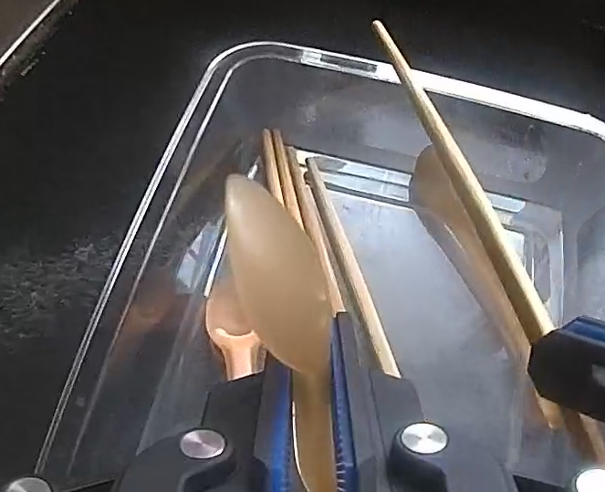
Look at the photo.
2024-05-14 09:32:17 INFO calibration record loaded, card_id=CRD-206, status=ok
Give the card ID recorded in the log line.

CRD-206

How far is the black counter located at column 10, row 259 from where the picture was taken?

23.5 cm

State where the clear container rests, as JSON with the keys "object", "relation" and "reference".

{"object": "clear container", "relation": "on", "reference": "dark surface"}

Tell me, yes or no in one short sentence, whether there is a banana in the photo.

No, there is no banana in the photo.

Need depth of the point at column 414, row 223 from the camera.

25.3 cm

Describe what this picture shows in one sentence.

A black gripper holds a tan spoon over a clear plastic container with chopsticks and other utensils in it, on a dark surface.

